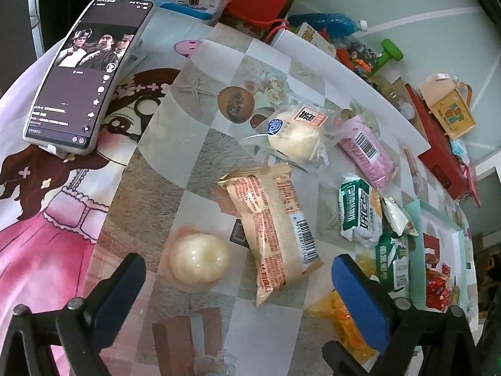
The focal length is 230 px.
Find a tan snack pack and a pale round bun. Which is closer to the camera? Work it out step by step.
Tan snack pack: at (278, 231), depth ≈ 14.7 cm
Pale round bun: at (199, 260), depth ≈ 12.3 cm
Depths: 12.3 < 14.7
Answer: pale round bun
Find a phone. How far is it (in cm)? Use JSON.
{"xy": [72, 98], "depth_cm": 13.7}
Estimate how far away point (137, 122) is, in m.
0.175
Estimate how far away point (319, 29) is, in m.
0.428
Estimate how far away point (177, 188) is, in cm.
16.8
